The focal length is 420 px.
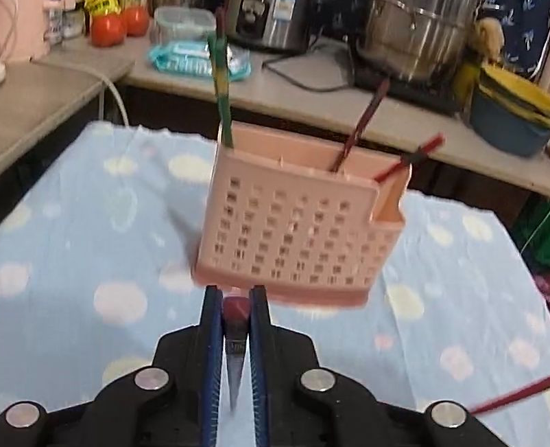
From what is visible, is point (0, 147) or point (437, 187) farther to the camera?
point (437, 187)

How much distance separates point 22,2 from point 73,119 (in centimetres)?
25.1

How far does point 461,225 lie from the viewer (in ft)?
1.999

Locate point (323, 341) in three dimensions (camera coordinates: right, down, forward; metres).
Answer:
(0.047, 0.111, 0.386)

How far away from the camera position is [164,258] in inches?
16.30

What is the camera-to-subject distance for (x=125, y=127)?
59.8cm

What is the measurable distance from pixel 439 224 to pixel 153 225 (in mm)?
409

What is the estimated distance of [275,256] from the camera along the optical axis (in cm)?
38.3

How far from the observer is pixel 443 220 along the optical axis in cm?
60.9

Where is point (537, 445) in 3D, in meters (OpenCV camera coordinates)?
(0.270, 0.229, 0.324)

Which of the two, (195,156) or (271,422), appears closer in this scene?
(271,422)

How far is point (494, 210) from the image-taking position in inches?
37.63

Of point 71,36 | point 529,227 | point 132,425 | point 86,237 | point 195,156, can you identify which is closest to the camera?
point 132,425

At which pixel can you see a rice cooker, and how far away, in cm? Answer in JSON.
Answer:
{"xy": [268, 3], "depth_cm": 89.1}

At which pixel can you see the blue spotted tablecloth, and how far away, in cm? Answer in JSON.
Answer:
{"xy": [70, 264], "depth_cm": 37.2}

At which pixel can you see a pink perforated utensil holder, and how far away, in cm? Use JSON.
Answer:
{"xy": [289, 229], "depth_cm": 36.5}

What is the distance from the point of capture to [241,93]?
75.1 cm

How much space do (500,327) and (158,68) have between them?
73.1 cm

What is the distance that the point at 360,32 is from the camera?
0.933 meters

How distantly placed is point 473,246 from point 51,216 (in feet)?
1.841
